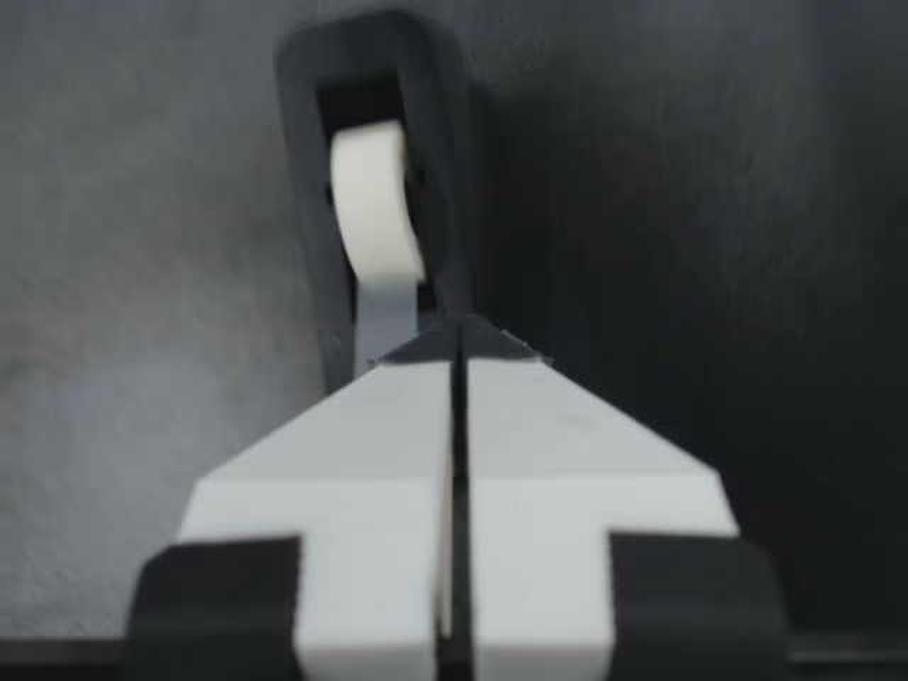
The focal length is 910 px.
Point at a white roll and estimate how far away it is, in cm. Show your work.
Location: (371, 152)
Endpoints: (362, 126), (386, 287)
Apparent span = √((386 − 362)² + (287 − 126)²) = 163 px
Real span ≈ 5.0 cm
Distance = focal length × real span / apparent span = 910 × 5.0 / 163 = 27.9 cm
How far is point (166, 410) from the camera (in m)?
0.336
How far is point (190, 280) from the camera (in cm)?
34.6
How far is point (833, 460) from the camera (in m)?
0.292
